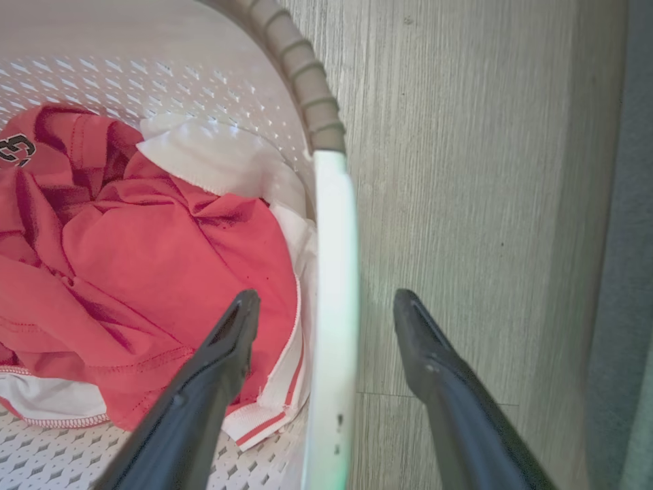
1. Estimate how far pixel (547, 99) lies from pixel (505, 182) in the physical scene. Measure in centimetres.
6.4
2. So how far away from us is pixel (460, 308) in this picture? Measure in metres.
0.247
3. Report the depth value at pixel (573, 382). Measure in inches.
9.3
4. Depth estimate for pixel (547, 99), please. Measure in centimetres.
23.4
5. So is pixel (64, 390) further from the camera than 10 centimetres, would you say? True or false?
true
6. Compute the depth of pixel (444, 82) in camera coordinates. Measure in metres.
0.244
